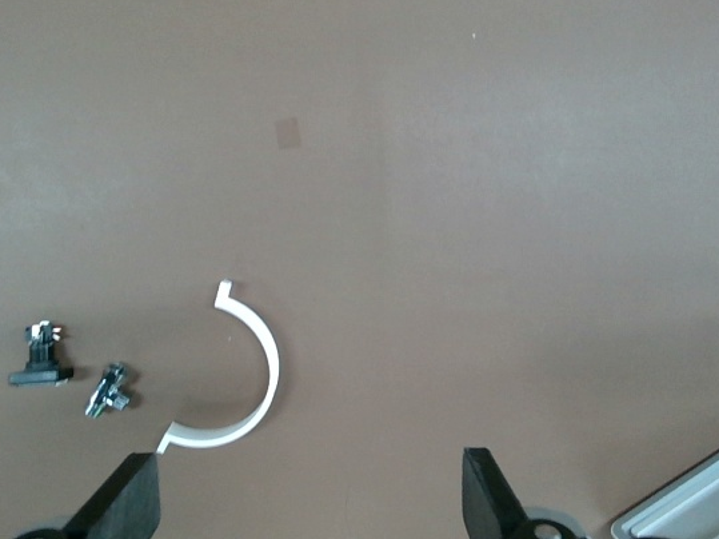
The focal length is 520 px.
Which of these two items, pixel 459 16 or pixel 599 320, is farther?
pixel 599 320

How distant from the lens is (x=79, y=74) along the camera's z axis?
0.513 m

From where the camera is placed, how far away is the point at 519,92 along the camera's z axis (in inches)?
21.18

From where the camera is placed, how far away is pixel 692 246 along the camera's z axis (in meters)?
0.563

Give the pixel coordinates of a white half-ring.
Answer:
[272,367]

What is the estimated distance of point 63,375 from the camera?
53.1 cm

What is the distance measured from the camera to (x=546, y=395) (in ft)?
1.879

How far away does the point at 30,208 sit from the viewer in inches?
20.64

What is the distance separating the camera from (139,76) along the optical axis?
51.7 cm

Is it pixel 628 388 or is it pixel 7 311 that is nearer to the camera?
pixel 7 311

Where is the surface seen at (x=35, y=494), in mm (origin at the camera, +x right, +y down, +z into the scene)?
(-356, 247, 555)

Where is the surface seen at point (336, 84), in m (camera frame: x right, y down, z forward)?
(-0.023, -0.190, 0.528)

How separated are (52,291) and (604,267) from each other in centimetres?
58.9

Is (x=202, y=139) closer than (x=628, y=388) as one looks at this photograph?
Yes

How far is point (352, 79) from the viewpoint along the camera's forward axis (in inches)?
20.79

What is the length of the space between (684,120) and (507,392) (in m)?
0.344

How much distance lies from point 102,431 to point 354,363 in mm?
284

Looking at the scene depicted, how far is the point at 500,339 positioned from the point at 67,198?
18.97 inches
